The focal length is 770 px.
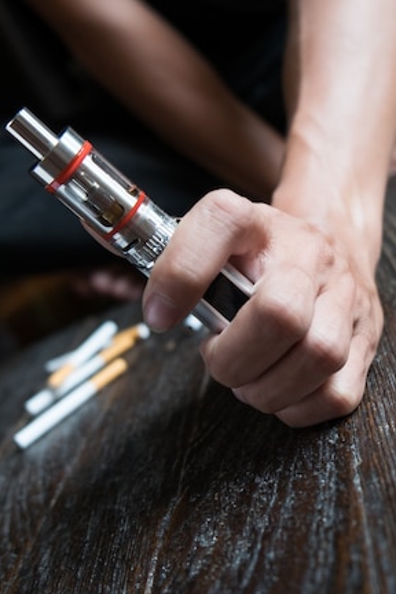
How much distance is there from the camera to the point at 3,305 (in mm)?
1634

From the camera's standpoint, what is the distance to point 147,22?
2.87 ft

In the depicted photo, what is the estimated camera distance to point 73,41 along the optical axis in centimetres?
94

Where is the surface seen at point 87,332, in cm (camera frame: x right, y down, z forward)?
(-13, 4, 89)

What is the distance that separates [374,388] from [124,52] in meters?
0.59

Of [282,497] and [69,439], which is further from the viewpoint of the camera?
[69,439]

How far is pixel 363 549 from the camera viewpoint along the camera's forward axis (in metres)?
0.31

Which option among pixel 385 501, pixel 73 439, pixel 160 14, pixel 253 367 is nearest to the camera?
pixel 385 501

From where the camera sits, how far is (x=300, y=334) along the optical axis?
0.38m

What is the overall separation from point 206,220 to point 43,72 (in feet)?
3.42

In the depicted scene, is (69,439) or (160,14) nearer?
(69,439)

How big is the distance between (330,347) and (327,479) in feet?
0.21

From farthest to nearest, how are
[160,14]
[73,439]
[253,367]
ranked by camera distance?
1. [160,14]
2. [73,439]
3. [253,367]

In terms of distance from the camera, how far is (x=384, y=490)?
0.34 metres

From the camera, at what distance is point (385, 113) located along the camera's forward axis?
0.66 metres

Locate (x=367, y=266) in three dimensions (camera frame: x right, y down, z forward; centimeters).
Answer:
(11, -2, 52)

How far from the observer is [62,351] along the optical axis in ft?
2.87

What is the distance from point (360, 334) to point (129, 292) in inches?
23.1

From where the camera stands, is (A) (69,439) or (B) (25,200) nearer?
(A) (69,439)

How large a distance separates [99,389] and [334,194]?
0.92ft

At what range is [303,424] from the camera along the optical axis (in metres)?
0.42

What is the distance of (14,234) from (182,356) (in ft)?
1.57

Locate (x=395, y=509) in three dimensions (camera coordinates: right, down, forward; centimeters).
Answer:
(8, 9, 33)
